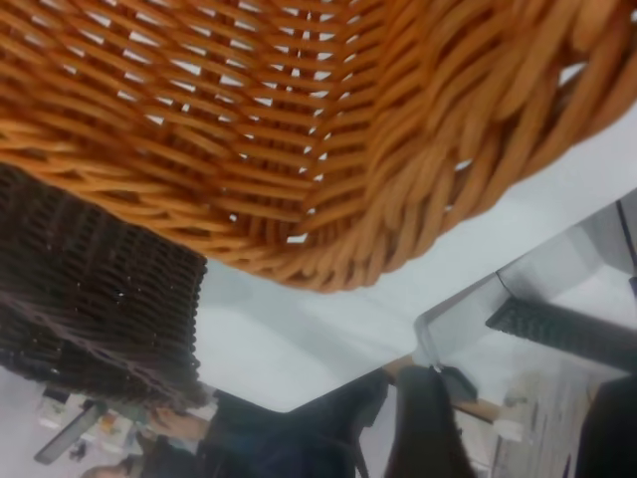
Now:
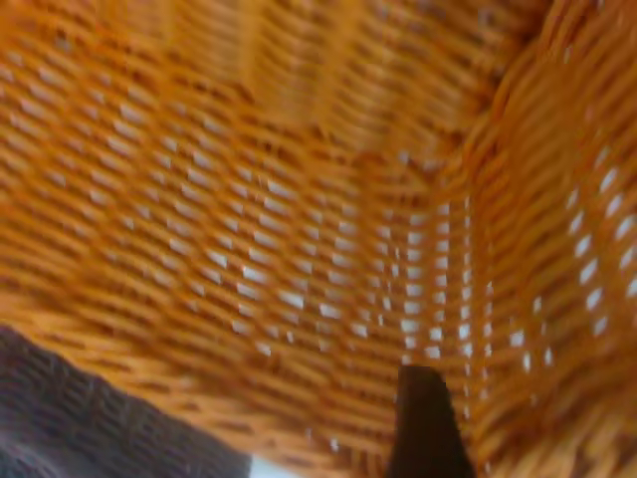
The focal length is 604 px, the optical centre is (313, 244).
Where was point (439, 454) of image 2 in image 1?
on the gripper
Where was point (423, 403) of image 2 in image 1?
on the gripper
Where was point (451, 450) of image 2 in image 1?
on the gripper
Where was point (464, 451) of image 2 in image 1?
on the gripper
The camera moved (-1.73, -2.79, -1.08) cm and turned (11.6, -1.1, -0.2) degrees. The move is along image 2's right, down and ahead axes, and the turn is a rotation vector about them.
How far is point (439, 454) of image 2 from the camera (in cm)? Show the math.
Same point in image 1: it moves with the camera, so can't triangulate
Estimated depth ≈ 8.9 cm
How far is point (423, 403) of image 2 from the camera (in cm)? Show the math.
Same point in image 1: it moves with the camera, so can't triangulate
Estimated depth ≈ 10.6 cm
